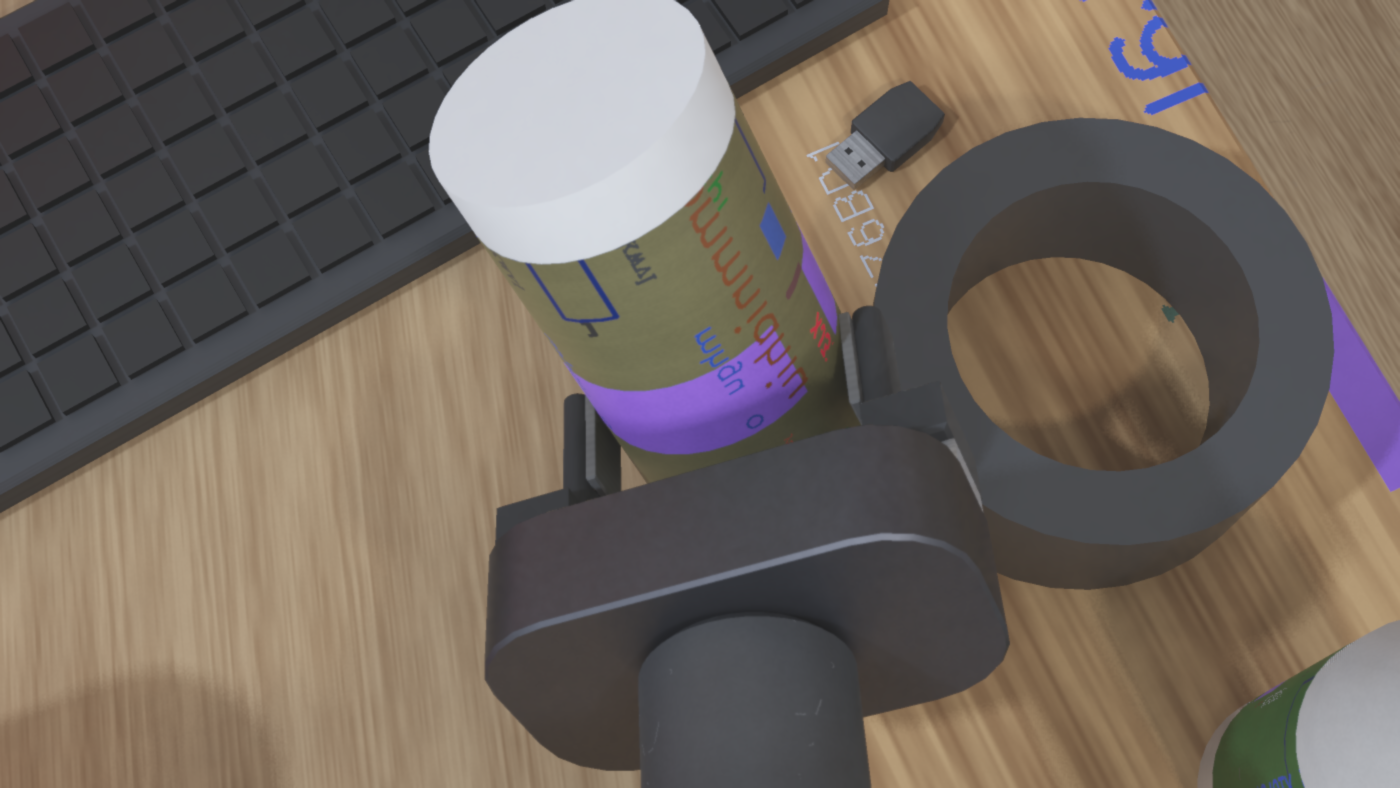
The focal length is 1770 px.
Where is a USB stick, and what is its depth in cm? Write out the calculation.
Position in the image: (886, 134)
Opposite edges: (838, 174), (929, 99)
Size in pixels = √((929 − 838)² + (174 − 99)²) = 118 px
Real size ≈ 3.4 cm
Depth = focal length × real size ÷ size in pixels = 1770 × 3.4 ÷ 118 = 51.0 cm
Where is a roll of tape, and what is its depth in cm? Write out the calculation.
Position in the image: (1171, 246)
Opposite edges: (1006, 132), (1220, 536)
Size in pixels = √((1220 − 1006)² + (536 − 132)²) = 457 px
Real size ≈ 11.4 cm
Depth = focal length × real size ÷ size in pixels = 1770 × 11.4 ÷ 457 = 44.2 cm
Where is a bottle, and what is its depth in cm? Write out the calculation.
Position in the image: (645, 233)
Opposite edges: (526, 306), (776, 182)
Size in pixels = √((776 − 526)² + (306 − 182)²) = 279 px
Real size ≈ 5.3 cm
Depth = focal length × real size ÷ size in pixels = 1770 × 5.3 ÷ 279 = 33.6 cm
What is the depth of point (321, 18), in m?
0.504
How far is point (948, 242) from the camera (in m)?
0.442
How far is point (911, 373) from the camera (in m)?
0.431
